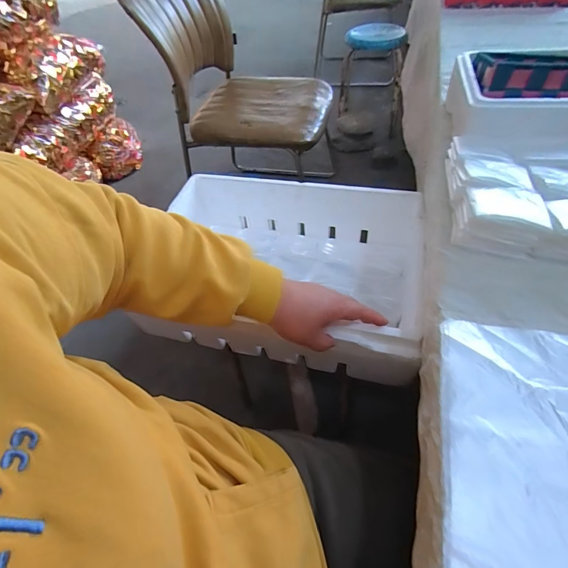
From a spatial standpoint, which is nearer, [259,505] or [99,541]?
[99,541]

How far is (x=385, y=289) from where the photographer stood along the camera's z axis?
613 mm

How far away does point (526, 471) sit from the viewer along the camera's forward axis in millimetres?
282

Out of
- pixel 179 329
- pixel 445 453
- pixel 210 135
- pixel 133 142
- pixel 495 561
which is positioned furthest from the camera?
pixel 133 142

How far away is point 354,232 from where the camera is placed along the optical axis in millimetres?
674

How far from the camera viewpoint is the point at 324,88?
1143mm

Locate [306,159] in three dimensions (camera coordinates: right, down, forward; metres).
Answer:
(0.108, -0.592, 1.645)

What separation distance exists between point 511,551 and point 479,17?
1.332 metres

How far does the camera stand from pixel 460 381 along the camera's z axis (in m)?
0.330

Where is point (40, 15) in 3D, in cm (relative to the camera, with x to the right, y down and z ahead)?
(-81.6, -90.0, 115.9)

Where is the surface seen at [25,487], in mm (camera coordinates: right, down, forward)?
(-98, 77, 131)

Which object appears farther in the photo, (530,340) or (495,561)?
(530,340)

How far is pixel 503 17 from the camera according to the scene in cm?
102.0

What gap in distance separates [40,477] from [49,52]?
58.44 inches

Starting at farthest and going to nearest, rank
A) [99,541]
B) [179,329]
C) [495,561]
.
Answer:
[179,329]
[495,561]
[99,541]

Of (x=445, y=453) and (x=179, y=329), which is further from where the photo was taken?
(x=179, y=329)

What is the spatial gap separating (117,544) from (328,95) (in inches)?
50.29

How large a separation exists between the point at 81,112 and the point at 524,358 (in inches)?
60.86

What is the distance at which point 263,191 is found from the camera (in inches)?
25.77

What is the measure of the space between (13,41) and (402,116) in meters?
1.500

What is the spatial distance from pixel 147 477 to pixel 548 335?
0.379 m

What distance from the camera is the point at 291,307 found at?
39.9 cm

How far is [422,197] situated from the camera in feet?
1.929
